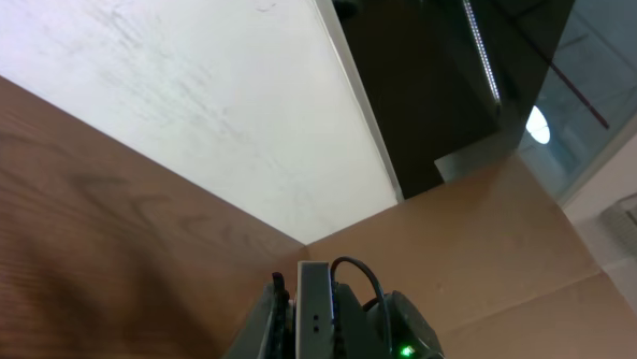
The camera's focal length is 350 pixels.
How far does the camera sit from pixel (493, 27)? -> Approximately 0.658 m.
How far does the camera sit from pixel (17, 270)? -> Approximately 0.322 m.
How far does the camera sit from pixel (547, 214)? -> Approximately 1.008 m.
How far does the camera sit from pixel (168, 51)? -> Approximately 0.442 m.
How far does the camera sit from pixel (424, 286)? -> Approximately 1.052 m.
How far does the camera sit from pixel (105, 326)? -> Approximately 0.383 m.
